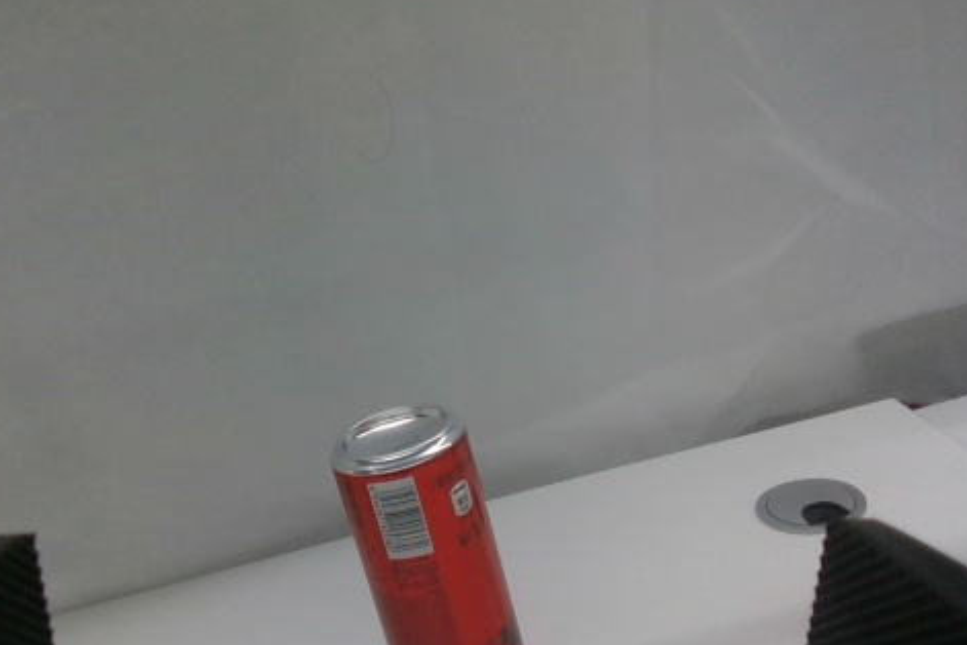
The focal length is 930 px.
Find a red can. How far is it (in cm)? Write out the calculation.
Location: (405, 467)
Edge pixels: (370, 586), (496, 551)
Size in pixels = sqrt((496 - 370)**2 + (586 - 551)**2) = 131 px
Physical size ~ 5.1 cm
Depth = focal length * physical size / size in pixels = 930 * 5.1 / 131 = 36.2 cm
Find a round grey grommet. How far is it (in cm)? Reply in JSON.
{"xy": [801, 502], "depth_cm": 50.2}
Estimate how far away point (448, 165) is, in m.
0.565
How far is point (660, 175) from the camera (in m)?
0.585
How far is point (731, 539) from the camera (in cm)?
49.0
